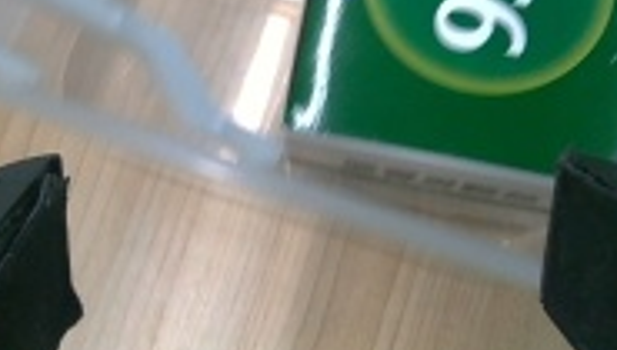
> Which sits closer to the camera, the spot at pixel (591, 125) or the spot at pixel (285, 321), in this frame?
The spot at pixel (591, 125) is nearer the lens.
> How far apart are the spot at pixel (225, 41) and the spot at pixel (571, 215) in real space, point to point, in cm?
Approximately 16.8 centimeters.
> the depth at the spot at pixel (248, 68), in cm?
That's 24.4 centimeters.
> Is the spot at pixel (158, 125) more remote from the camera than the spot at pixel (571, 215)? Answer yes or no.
yes
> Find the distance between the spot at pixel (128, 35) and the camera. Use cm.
The depth is 24.7 centimeters.
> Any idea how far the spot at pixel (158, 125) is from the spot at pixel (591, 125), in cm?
~13.4 centimeters
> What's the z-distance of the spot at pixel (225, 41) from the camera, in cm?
The spot at pixel (225, 41) sits about 24.6 centimeters away.
